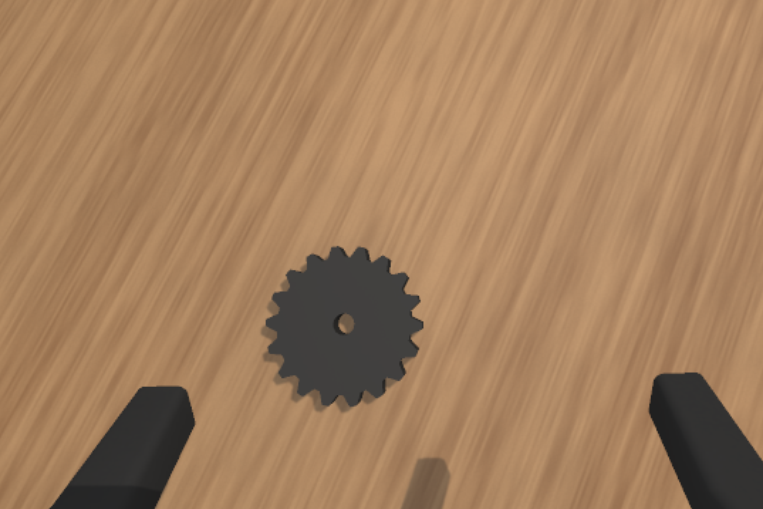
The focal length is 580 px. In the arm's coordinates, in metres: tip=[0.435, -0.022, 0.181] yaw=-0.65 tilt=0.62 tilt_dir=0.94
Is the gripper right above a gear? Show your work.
Gear: at (320, 331)
Where the gripper would land, going straight down: (437, 350)
Gap right in the picture ≈ -0.040 m
Gap up in the picture ≈ 0.008 m
Picture right, in the arm's axes = (cos(yaw), sin(yaw)) = (cos(-0.65), sin(-0.65)) = (0.796, -0.605)
Picture up, in the arm's axes = (-sin(yaw), cos(yaw)) = (0.605, 0.796)
Move = gap right * picture right + gap up * picture up = -0.040 * (0.796, -0.605) + 0.008 * (0.605, 0.796) = (-0.027, 0.031) m
Target = tip + move = (0.435, -0.022) + (-0.027, 0.031) = (0.408, 0.009) m
Length of the move = sqrt((-0.027)^2 + 0.031^2) = 0.041 m
Lined up (within 0.02 m)? 0.041 >= 0.02, so no
